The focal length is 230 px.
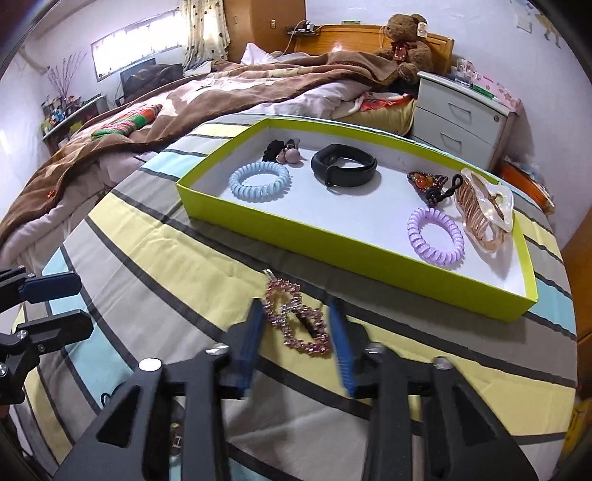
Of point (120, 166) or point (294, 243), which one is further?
point (120, 166)

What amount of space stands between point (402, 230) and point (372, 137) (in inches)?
4.37

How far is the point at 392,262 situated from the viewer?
4.50 inches

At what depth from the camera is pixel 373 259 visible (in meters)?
0.119

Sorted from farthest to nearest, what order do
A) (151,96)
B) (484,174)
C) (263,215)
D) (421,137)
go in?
(151,96), (421,137), (484,174), (263,215)

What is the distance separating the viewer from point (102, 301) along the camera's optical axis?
128 millimetres

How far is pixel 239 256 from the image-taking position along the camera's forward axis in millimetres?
152

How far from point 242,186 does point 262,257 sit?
0.072 m

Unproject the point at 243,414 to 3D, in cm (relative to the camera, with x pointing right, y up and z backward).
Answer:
(-2.6, -8.3, -9.0)

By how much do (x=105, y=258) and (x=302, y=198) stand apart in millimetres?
189

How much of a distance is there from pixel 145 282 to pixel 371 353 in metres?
0.152

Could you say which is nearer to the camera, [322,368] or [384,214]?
[322,368]

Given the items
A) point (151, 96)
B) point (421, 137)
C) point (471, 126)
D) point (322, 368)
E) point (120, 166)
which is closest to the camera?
point (322, 368)

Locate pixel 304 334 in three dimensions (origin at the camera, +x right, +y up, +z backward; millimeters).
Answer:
(6, -46, -117)

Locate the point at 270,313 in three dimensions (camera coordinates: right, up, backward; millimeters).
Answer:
(-13, -36, -124)

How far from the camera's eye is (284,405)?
93 mm

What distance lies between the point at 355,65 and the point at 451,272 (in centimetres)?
106.5

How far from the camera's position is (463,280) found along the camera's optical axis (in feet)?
0.321

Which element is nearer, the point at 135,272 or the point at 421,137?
the point at 135,272

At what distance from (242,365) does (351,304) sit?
7.6cm

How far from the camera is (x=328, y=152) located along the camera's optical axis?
0.656 feet

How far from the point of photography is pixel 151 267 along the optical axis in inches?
5.83

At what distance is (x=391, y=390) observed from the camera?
56mm
